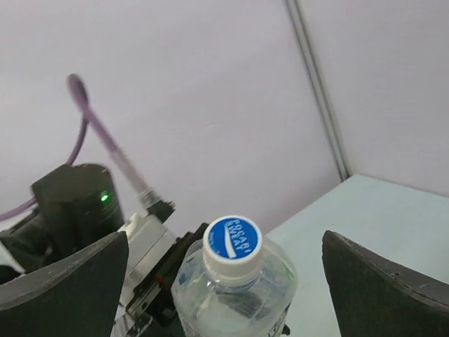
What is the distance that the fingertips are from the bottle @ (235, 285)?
about 3.5 cm
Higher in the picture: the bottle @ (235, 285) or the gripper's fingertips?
the gripper's fingertips
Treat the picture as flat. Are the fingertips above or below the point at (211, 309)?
above
